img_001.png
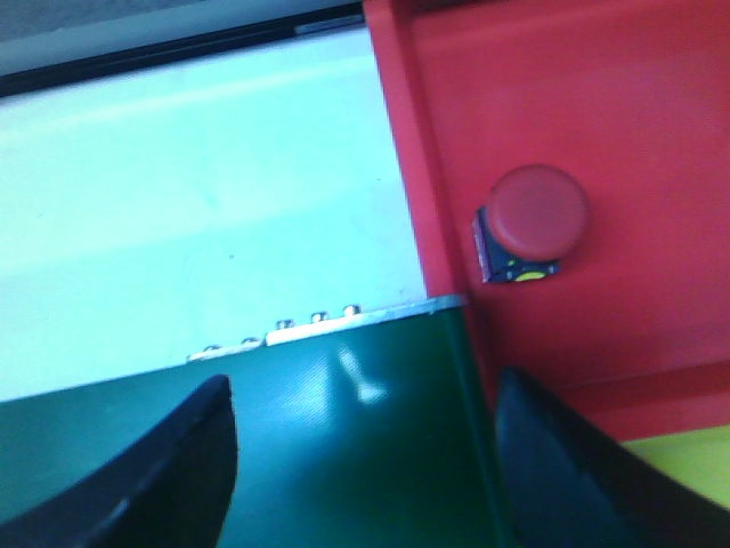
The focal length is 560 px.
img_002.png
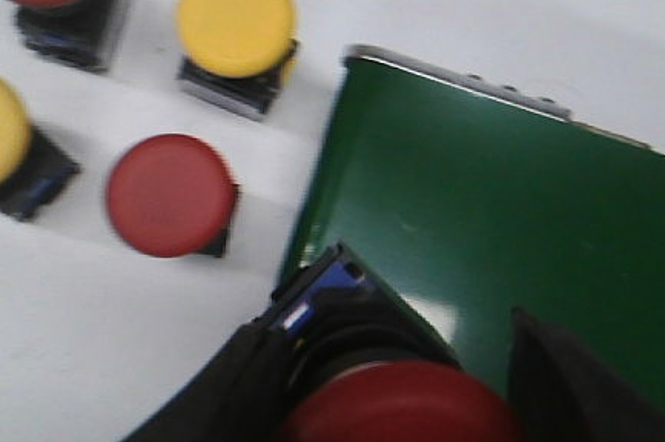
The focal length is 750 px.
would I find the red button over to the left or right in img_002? left
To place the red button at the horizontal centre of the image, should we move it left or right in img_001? left
